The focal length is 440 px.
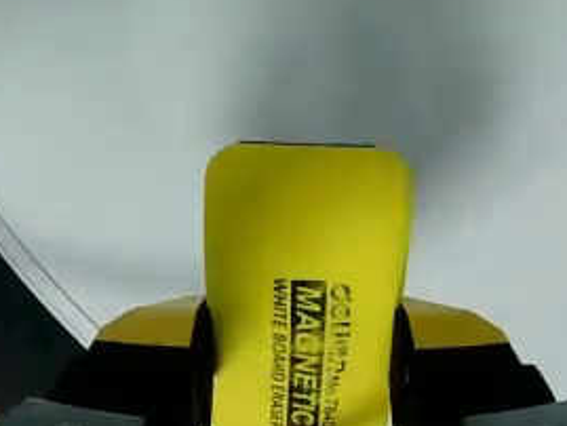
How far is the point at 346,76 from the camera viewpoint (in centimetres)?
16.0

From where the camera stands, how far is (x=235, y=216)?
0.096m

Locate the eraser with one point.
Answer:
(308, 294)

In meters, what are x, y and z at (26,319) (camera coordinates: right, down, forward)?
(-0.138, 0.065, 0.210)

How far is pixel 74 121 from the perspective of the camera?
0.178 meters

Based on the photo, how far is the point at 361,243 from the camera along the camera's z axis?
3.74 inches

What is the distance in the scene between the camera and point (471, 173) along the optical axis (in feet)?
0.537

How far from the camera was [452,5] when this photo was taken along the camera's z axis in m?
0.149

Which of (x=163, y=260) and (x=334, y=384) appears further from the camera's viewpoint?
(x=163, y=260)

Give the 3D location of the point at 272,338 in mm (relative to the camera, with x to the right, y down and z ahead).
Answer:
(-3, 29, 98)

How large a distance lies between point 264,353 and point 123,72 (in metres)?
0.130

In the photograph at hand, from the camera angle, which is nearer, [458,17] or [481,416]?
[481,416]

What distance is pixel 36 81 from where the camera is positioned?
17.6cm

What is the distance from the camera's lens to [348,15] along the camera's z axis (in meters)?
0.155

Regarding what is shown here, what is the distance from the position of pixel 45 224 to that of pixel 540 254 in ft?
0.733

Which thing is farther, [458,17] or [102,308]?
[102,308]

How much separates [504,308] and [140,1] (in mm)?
204
